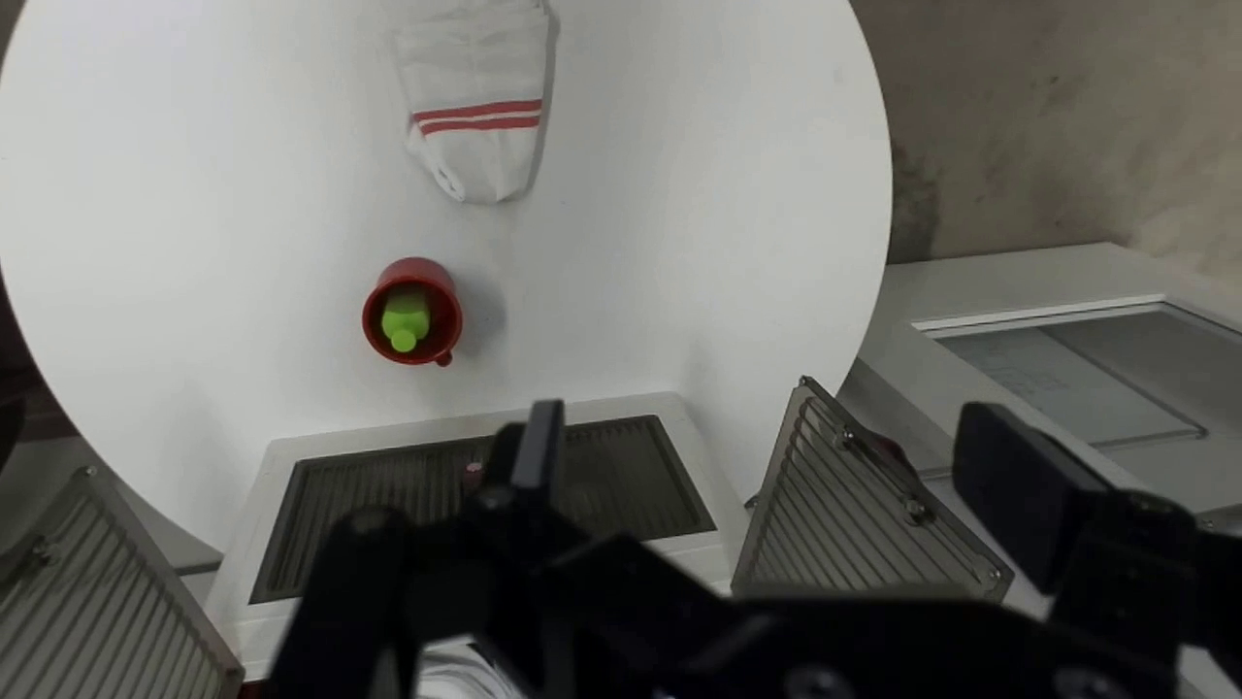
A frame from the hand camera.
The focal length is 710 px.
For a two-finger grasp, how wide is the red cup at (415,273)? About 0.096 meters, judging by the image.
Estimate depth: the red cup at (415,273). The depth is 0.724 meters.
